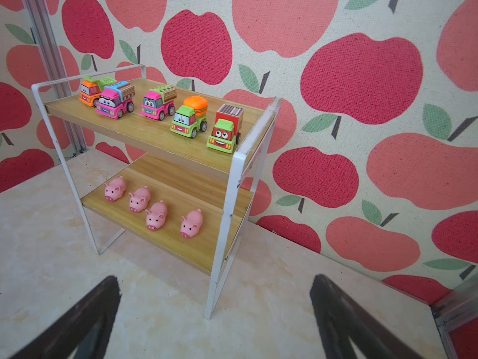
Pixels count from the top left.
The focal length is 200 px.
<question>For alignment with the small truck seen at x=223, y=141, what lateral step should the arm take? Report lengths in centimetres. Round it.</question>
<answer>1 cm right</answer>
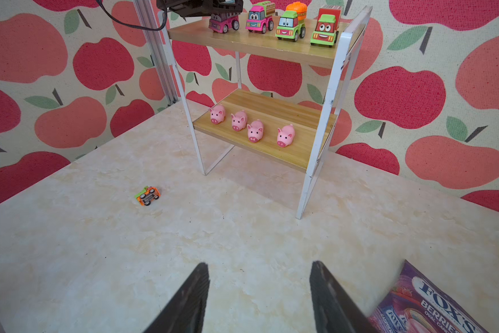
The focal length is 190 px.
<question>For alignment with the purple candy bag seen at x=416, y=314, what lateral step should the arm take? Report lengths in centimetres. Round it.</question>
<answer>25 cm right</answer>
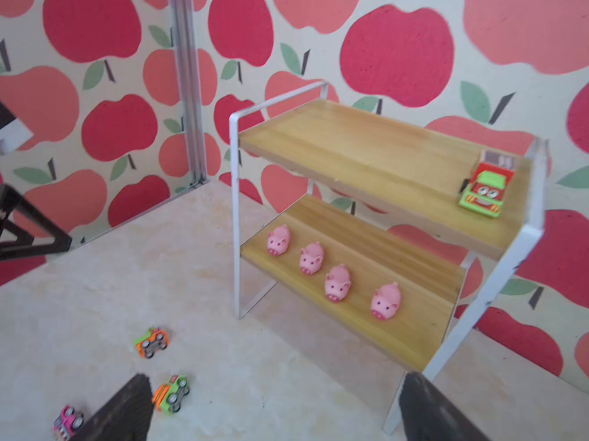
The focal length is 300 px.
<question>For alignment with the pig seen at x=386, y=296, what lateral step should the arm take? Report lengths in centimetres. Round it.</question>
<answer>14 cm right</answer>
